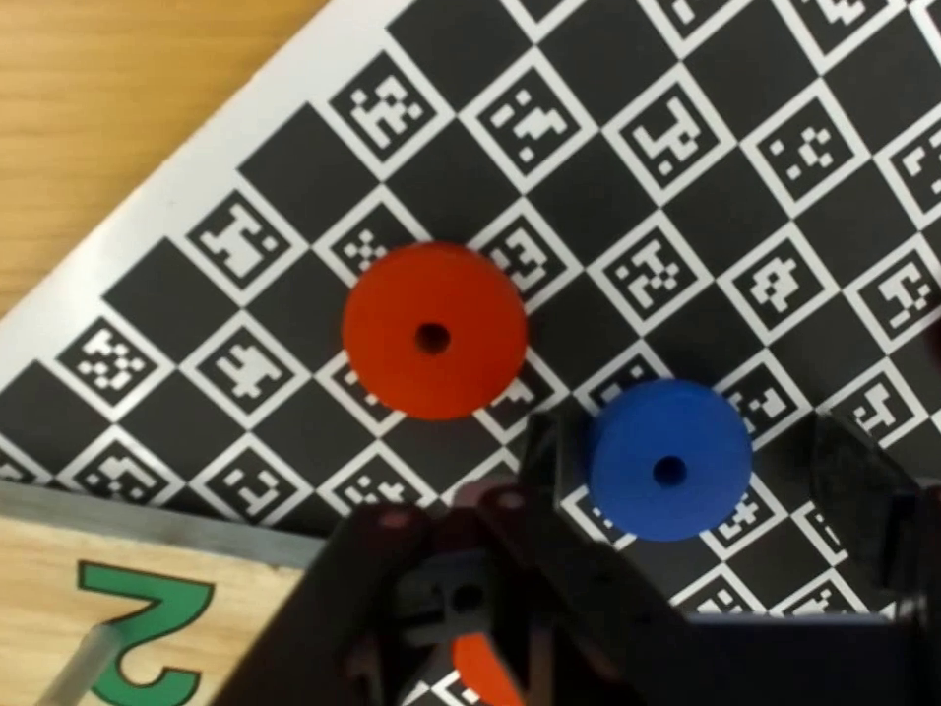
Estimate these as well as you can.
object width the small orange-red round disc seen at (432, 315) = 0.036 m.
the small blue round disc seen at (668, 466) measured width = 0.036 m.
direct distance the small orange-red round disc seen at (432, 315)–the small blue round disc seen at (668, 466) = 0.063 m.
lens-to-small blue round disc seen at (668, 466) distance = 0.164 m.
